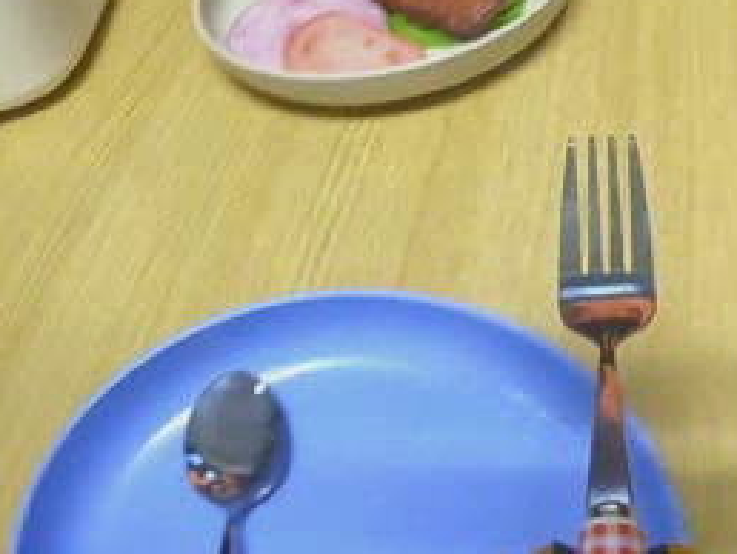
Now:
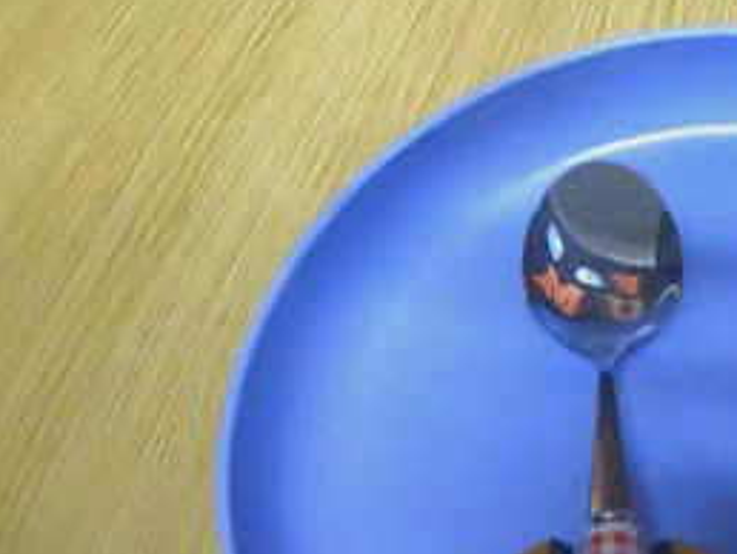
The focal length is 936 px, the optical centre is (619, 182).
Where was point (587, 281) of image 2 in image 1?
[227, 479]
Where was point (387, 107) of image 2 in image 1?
[116, 347]
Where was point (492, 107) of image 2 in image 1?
[168, 356]
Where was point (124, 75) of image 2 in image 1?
out of view
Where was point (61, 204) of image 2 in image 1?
out of view
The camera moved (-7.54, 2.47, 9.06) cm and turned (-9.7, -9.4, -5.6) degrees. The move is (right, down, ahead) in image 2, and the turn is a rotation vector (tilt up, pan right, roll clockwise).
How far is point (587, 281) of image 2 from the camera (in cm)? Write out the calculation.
Match in image 1: (227, 479)
Lens distortion: too large to triangulate
Depth: about 19.3 cm
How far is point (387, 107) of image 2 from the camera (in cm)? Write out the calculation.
Match in image 1: (116, 347)
Lens distortion: too large to triangulate
Depth: about 26.6 cm
